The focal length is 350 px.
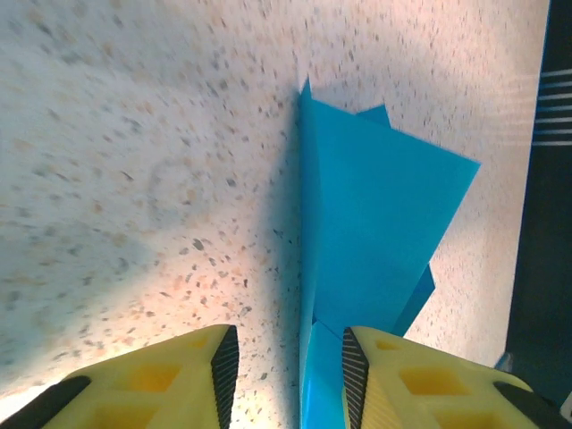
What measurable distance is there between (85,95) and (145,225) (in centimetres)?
4.1

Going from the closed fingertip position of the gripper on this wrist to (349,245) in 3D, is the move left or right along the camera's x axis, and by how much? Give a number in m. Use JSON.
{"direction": "right", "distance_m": 0.026}

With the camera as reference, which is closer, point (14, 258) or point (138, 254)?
point (14, 258)

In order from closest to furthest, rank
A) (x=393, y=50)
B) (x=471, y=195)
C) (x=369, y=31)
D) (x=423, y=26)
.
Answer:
(x=369, y=31), (x=393, y=50), (x=423, y=26), (x=471, y=195)

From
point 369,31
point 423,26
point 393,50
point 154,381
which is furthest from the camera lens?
point 423,26

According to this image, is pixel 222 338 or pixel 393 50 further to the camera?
pixel 393 50

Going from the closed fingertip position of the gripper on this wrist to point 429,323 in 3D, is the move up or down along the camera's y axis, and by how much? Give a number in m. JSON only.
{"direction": "down", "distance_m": 0.062}

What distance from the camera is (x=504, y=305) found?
524 millimetres

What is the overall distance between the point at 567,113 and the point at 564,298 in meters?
0.28

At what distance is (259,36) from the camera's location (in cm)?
13.4

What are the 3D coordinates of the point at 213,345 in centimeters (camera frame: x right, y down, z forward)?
(-1.6, 2.9, 7.6)

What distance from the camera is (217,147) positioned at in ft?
0.41

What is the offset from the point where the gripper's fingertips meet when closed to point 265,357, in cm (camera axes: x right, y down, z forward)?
(-1.0, 3.1, 6.5)

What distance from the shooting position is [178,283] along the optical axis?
121 mm

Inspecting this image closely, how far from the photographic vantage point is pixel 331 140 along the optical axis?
5.70 inches

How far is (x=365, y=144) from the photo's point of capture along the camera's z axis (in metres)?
0.14

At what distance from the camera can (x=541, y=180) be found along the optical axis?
53.6cm

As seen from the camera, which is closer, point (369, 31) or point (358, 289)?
point (358, 289)

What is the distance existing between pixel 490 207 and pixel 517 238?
0.19 meters

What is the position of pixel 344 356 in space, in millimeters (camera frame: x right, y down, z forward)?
(16, 38, 92)

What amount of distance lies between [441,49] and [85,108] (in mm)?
251

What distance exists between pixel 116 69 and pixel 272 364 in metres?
0.14

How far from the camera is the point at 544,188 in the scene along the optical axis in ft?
1.75

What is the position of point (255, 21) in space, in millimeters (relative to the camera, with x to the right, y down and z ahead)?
(-12, -73, 131)

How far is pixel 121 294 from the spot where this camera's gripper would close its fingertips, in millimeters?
55

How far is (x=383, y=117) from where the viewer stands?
204 millimetres
